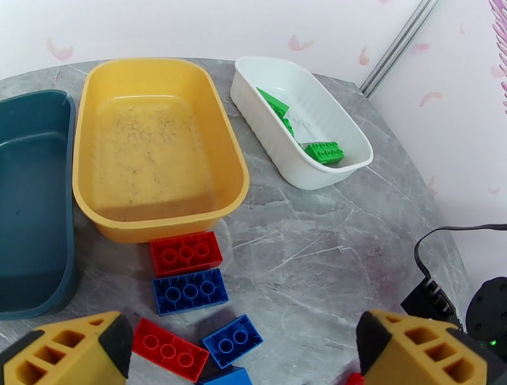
Query: tcp to the white container at [310, 114] along the approach axis, how far
Report lengths in cm. Roughly is fine. Tell me briefly.
Result: Approx. 42 centimetres.
Query: What's the straight-line gap from fingertip to the yellow container at [152, 152]? Report lengths in cm. Roughly is fine. Tell me briefly.
Result: That's about 26 centimetres.
Query: the depth at the teal container at [32, 190]? Report lengths in cm. Roughly is fine. Tell me briefly.
Result: Around 22 centimetres.
Query: Could you work out how far sideways the hand must move to line up with the teal container at [32, 190]? Report lengths in cm. Roughly is fine. Tell me briefly.
Result: About 24 centimetres to the left.
